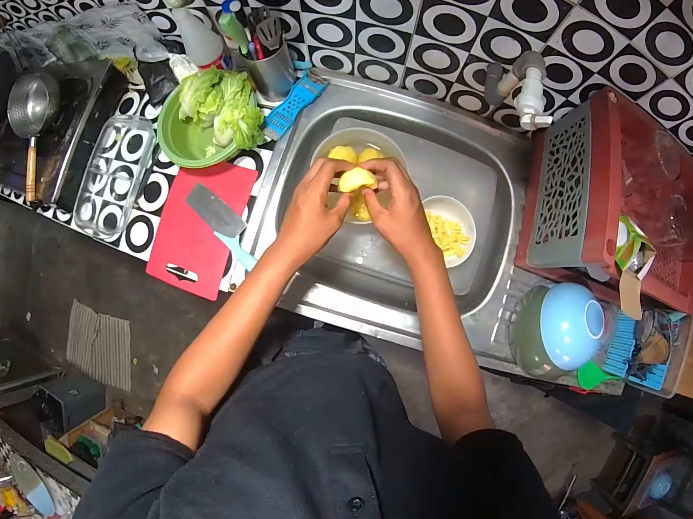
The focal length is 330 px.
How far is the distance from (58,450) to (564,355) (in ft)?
5.490

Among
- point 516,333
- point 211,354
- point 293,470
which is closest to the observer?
point 293,470

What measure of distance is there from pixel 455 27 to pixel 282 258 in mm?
452

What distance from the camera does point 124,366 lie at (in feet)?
4.590

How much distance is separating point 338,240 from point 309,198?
22.5cm

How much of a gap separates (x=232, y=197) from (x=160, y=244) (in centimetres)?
19.3

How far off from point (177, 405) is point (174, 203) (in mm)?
468

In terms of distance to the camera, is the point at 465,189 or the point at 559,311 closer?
the point at 559,311

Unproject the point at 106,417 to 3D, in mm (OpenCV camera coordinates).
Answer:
(-1185, 801, 1187)

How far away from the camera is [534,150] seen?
63.0cm

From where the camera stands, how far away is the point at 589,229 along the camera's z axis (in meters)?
0.389

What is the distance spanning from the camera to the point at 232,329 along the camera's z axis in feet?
1.172

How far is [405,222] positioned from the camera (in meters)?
0.409

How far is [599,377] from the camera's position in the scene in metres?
0.611

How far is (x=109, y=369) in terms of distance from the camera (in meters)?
1.375

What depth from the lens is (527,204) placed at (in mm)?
608

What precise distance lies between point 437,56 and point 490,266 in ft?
1.469

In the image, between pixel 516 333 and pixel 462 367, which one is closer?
pixel 462 367

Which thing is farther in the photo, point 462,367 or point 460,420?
point 462,367

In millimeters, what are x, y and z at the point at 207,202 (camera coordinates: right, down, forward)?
(-283, -117, 629)

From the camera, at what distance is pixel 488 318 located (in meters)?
0.633

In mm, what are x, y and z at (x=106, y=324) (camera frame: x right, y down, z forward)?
(-1278, 353, 1406)

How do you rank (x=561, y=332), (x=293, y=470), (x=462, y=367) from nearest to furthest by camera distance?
(x=293, y=470)
(x=462, y=367)
(x=561, y=332)
